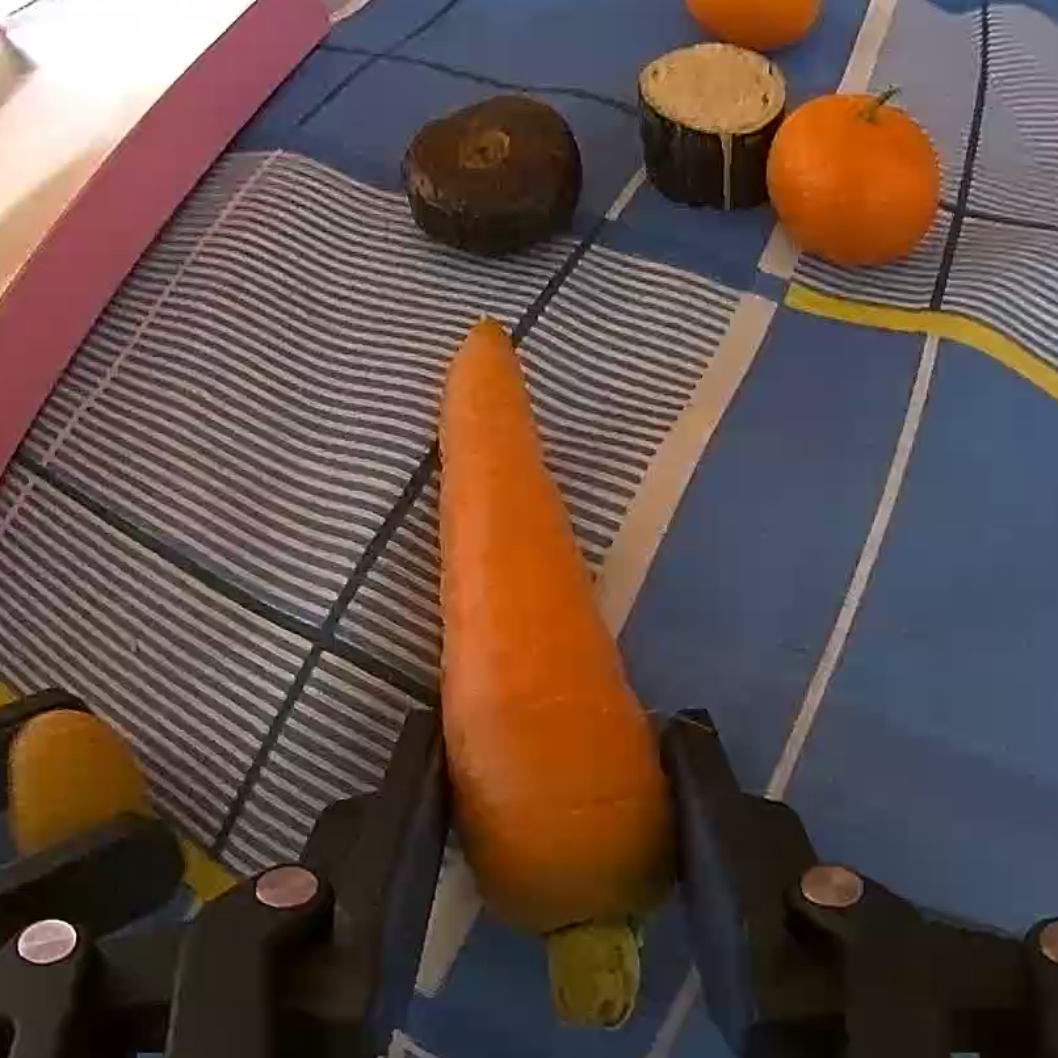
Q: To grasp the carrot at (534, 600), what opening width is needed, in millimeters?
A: 26 millimeters
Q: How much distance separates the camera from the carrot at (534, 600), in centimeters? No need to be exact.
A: 11 centimeters
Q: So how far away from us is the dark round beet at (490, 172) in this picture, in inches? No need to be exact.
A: 6 inches
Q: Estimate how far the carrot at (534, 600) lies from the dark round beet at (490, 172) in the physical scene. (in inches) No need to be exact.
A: 4 inches
